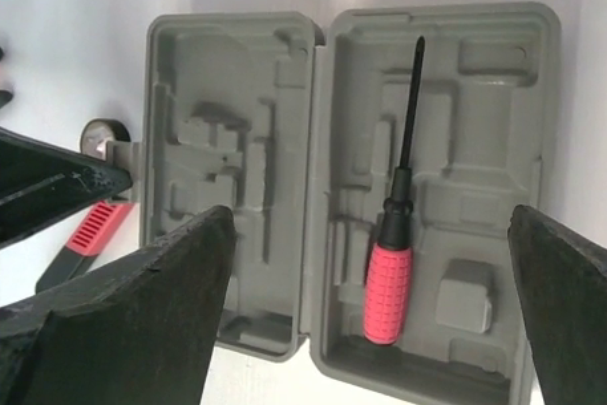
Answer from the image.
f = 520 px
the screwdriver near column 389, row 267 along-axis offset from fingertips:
42 millimeters
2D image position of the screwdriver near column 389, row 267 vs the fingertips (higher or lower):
Lower
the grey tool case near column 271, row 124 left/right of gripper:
Left
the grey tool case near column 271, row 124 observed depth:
309 millimeters
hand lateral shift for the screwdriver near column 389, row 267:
Right: 8 millimeters
